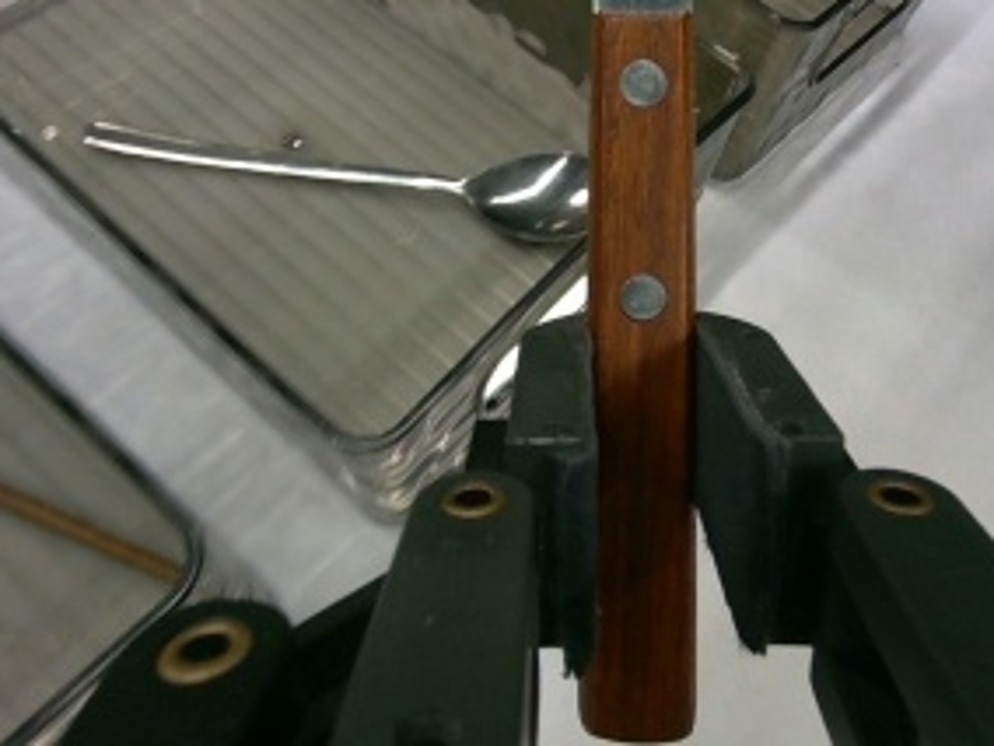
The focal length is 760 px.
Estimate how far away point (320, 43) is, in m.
0.30
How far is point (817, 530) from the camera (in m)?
0.07
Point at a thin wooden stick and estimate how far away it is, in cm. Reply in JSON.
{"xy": [1, 488], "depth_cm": 20.6}
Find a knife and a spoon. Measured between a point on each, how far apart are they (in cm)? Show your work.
Knife: at (642, 341), depth ≈ 8.7 cm
Spoon: at (365, 173), depth ≈ 27.4 cm
Offset across the image ≈ 10.1 cm
Depth offset = 27.4 - 8.7 = 18.7 cm
Distance = √(offset across the image² + depth offset²) = √(10.1² + 18.7²) = 21.3 cm
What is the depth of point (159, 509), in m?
0.21
